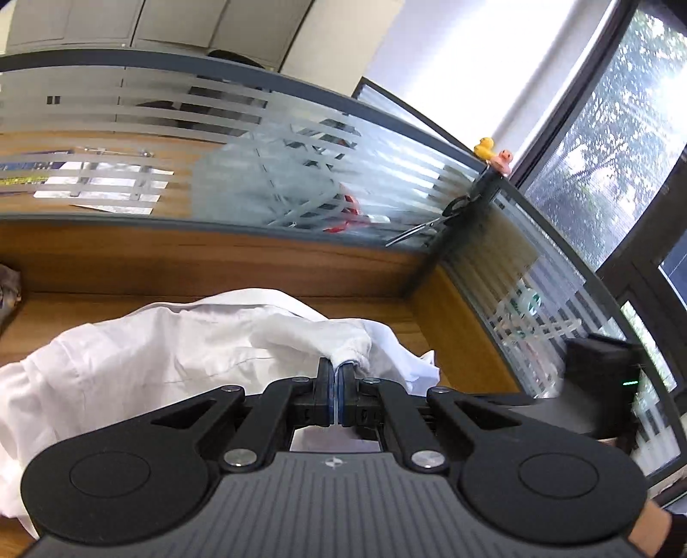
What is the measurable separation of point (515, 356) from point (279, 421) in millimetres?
550

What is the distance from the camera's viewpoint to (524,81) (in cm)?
117.7

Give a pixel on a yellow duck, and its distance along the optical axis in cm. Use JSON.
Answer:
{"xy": [485, 148], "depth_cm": 53.3}

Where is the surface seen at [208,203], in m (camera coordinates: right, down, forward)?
(-0.171, -0.116, 0.389)

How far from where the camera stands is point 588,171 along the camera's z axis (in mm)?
1080

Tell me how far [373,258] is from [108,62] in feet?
1.762

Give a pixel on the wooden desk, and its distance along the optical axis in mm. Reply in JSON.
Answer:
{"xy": [215, 258], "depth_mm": 458}

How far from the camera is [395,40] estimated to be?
93.0cm

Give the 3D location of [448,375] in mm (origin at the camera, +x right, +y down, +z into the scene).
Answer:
(226, 173, 607)

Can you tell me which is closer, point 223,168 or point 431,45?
point 223,168

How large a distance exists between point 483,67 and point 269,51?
1278 mm

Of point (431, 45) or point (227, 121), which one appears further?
point (431, 45)

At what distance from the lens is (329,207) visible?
1.575ft

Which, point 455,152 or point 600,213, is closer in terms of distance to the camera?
point 455,152

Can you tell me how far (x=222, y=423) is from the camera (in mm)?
79

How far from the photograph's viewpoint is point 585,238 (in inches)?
44.43

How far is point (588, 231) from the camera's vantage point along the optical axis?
111.7 cm

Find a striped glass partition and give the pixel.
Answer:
[301, 142]

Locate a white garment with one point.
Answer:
[150,356]

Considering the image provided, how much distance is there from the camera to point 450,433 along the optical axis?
0.077 m

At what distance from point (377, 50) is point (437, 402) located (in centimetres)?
128.3
